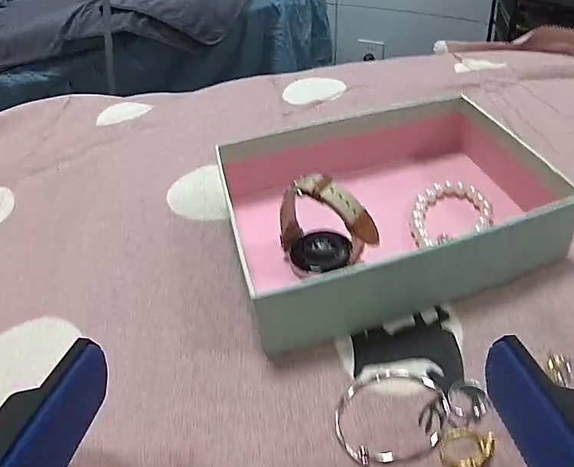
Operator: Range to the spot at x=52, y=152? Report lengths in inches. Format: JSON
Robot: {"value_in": 16.0}
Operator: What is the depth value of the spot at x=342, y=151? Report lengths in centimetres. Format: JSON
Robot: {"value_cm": 35.1}
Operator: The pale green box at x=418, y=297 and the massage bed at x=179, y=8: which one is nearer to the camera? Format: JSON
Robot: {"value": "pale green box"}
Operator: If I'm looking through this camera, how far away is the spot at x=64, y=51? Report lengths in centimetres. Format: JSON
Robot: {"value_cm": 88.9}
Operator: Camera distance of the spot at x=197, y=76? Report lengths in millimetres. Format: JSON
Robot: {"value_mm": 894}
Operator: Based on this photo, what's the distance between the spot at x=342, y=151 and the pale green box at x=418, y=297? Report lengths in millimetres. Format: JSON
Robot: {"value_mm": 147}
